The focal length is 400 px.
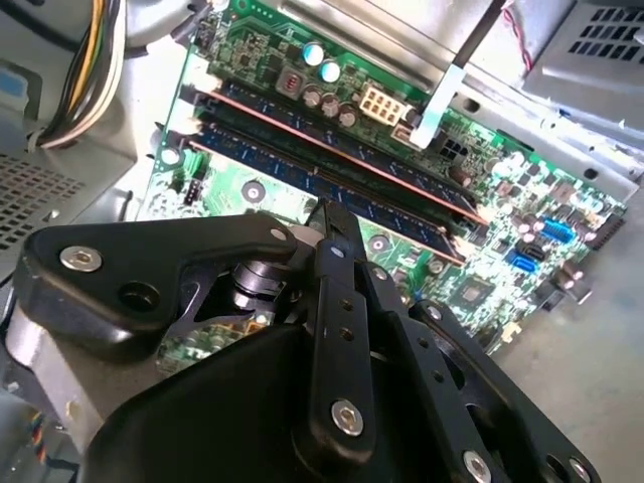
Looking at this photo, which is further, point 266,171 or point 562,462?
point 266,171

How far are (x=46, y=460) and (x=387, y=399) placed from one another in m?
0.213

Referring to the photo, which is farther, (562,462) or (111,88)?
(111,88)

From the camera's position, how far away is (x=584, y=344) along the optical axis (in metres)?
0.223

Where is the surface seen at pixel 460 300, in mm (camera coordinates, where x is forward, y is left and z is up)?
(250, -88, -37)

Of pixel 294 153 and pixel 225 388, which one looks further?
pixel 294 153

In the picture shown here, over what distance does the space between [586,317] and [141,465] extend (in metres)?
0.251

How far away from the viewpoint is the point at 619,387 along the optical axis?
0.198 meters

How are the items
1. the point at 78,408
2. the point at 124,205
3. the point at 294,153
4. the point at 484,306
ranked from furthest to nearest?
the point at 484,306 → the point at 124,205 → the point at 294,153 → the point at 78,408

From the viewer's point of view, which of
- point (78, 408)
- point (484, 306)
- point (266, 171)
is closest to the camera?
point (78, 408)

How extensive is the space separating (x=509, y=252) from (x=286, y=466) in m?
0.210

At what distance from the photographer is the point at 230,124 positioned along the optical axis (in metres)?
0.179

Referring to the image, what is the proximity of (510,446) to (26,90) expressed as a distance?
231 millimetres

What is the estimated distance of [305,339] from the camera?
0.273ft

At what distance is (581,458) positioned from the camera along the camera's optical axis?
82 millimetres

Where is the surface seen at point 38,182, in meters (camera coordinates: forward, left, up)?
(0.153, 0.109, 0.023)

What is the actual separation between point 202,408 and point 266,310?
4.9 cm

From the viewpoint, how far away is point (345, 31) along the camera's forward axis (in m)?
0.180

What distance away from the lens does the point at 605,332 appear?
214 millimetres

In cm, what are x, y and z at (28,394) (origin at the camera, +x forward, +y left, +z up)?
(7.2, 5.4, -2.8)

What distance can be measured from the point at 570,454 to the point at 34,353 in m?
0.105

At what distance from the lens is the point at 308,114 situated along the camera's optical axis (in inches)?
7.10

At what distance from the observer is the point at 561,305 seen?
244 millimetres
